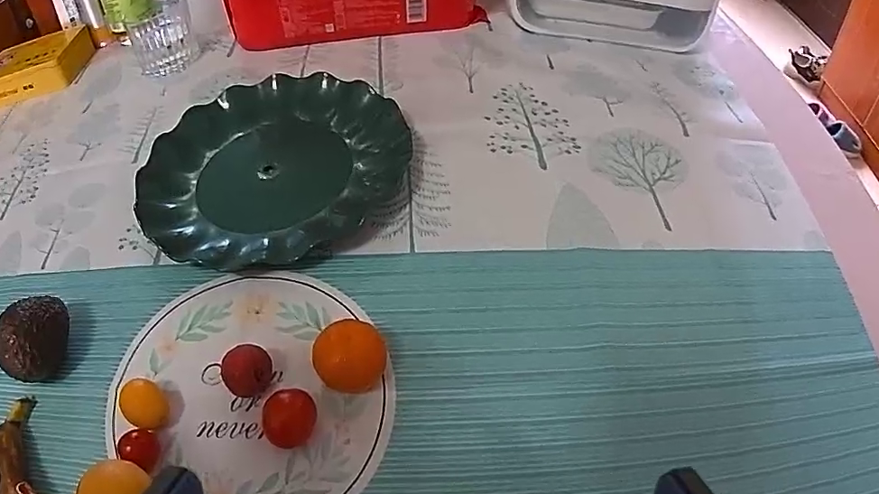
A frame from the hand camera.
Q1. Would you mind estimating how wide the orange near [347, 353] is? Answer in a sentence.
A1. The breadth of the orange near [347, 353] is about 5 centimetres.

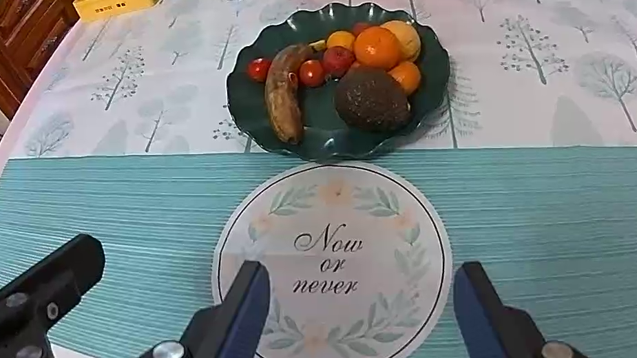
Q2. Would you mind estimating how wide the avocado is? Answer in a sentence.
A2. The breadth of the avocado is about 7 centimetres.

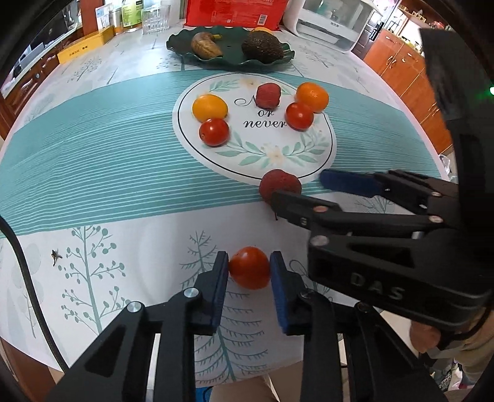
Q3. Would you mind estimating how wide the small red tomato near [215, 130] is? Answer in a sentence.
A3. The breadth of the small red tomato near [215, 130] is about 3 centimetres.

